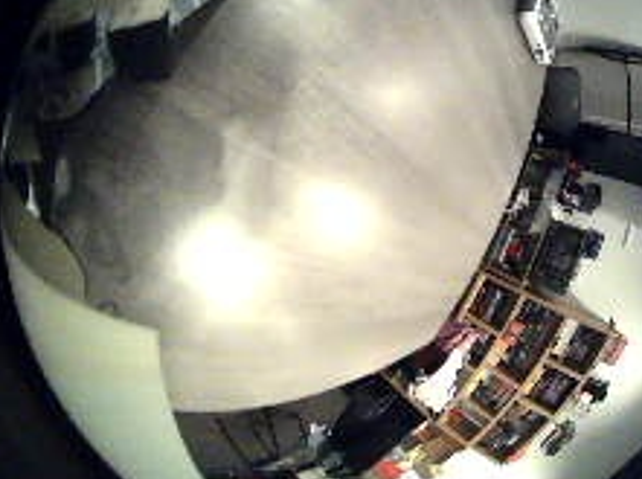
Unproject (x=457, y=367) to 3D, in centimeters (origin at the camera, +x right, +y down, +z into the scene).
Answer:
(72.4, 81.1, 106.2)

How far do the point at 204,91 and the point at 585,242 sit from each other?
2.009 metres

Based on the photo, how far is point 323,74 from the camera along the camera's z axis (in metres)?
0.128

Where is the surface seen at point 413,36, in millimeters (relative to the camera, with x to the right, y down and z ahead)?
(72, -183, 129)

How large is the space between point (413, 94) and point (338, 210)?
0.431 ft

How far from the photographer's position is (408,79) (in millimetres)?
151

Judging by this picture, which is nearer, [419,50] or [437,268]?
[419,50]

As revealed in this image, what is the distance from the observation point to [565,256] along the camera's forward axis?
3.289 ft

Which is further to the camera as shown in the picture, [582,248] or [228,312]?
[582,248]

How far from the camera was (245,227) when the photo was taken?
0.161m

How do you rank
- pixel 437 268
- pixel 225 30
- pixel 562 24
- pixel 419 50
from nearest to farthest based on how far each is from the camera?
pixel 225 30 → pixel 419 50 → pixel 437 268 → pixel 562 24

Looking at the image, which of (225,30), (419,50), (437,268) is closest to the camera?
(225,30)

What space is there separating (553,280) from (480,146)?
5.868 ft

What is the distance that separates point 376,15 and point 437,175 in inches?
7.20

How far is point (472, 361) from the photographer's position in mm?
1569

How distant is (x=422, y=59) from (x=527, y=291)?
1.833 metres

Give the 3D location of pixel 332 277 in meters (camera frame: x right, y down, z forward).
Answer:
(0.010, 0.037, 0.217)

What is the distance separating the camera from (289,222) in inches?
6.80

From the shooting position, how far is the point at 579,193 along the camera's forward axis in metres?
0.864

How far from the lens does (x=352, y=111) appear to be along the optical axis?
150mm

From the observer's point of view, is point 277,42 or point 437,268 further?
point 437,268

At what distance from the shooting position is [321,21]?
10.6 cm

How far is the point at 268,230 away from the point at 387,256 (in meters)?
0.137
